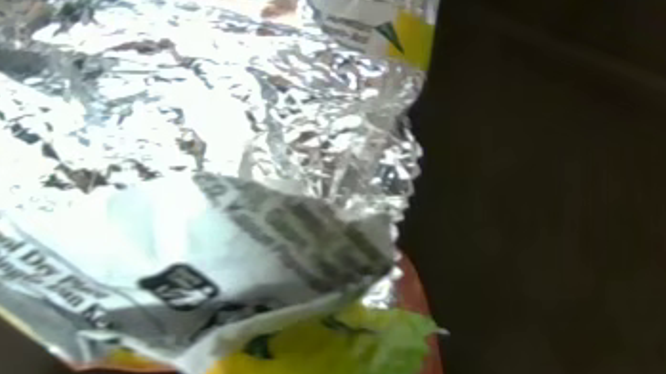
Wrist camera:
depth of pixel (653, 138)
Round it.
5 inches
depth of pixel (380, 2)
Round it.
4 inches
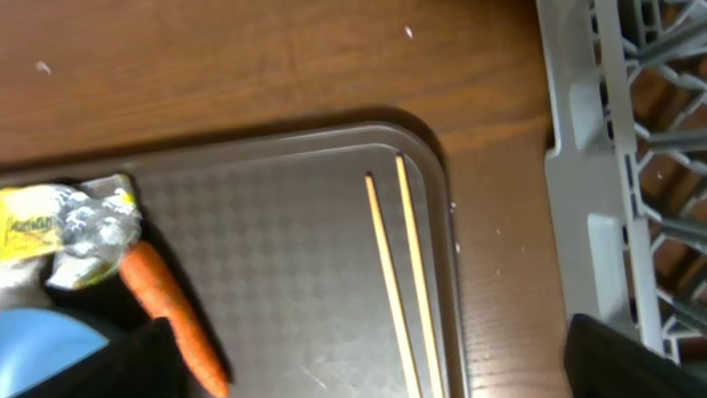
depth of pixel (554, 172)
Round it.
11 inches
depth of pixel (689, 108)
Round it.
10 inches
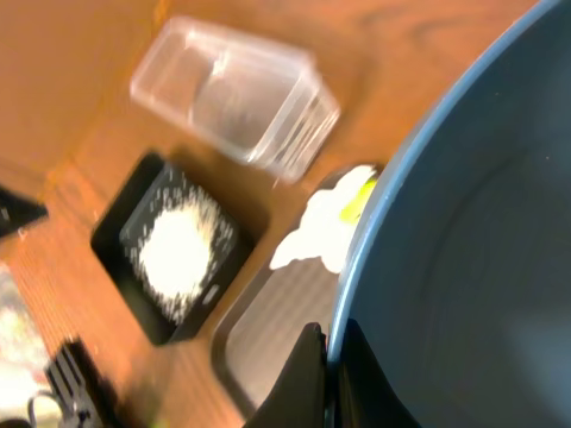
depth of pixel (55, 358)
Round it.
25 inches
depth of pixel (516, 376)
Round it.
5 inches
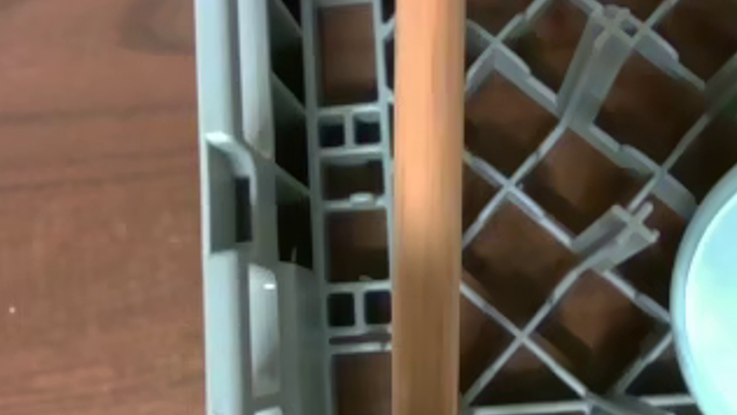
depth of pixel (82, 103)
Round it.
13 inches
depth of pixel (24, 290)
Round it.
12 inches
